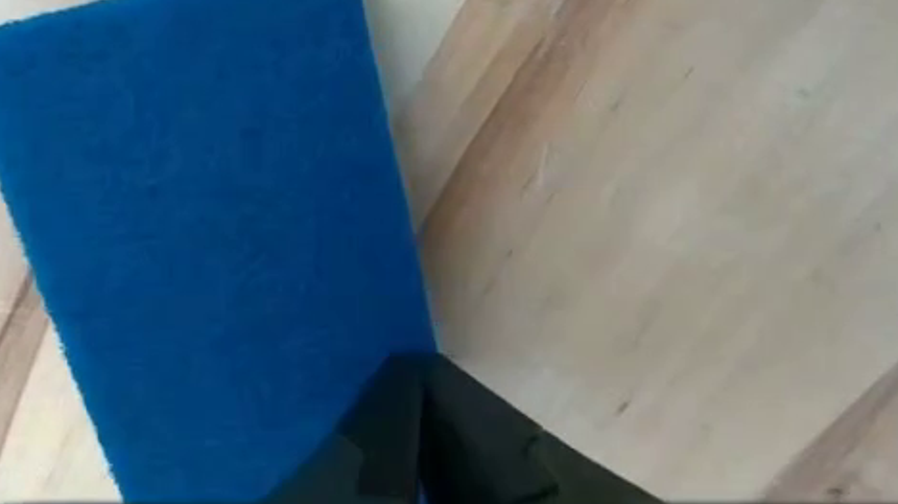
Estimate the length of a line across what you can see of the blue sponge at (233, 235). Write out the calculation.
True size ≈ 6.4 cm
Edges: (39, 286), (401, 191)
Size in the image = sqrt((401 - 39)^2 + (286 - 191)^2) = 374 px
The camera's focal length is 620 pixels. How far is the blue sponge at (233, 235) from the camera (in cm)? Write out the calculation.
Depth = focal length * true size / size in the image = 620 * 6.4 / 374 = 10.6 cm
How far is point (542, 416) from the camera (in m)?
0.120
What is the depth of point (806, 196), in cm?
10.0
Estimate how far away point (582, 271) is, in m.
0.110
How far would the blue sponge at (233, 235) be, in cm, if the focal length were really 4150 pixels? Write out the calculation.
Depth = focal length * true size / size in the image = 4150 * 6.4 / 374 = 71.0 cm
